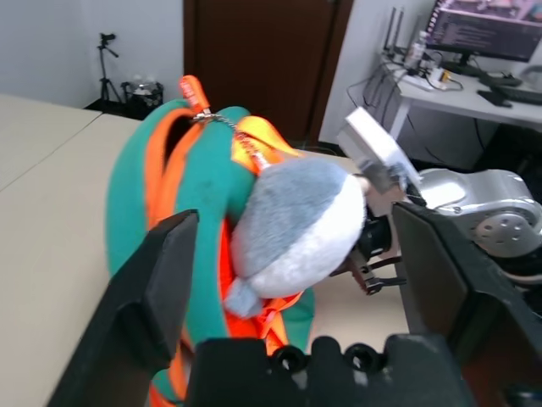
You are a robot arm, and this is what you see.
(1) Between the point at (175, 144) and the point at (273, 74), which is nearer the lens?
(a) the point at (175, 144)
(b) the point at (273, 74)
Solution: a
(2) How much larger is the depth of the point at (213, 17) than that of the point at (413, 220)?
(a) 178.8 cm
(b) 255.8 cm
Solution: a
(3) Does the point at (8, 198) lie farther from the camera than the point at (210, 323)?
(a) No
(b) Yes
Solution: b
(4) How far would I have to move to get from the point at (8, 198) to the point at (213, 17) in a straight line?
(a) 180.0 cm
(b) 267.6 cm
Solution: a
(5) How far does the point at (97, 147) lie from the point of view of this shot?
(a) 60.8 cm
(b) 94.0 cm
(c) 25.5 cm
(d) 39.4 cm
Solution: a
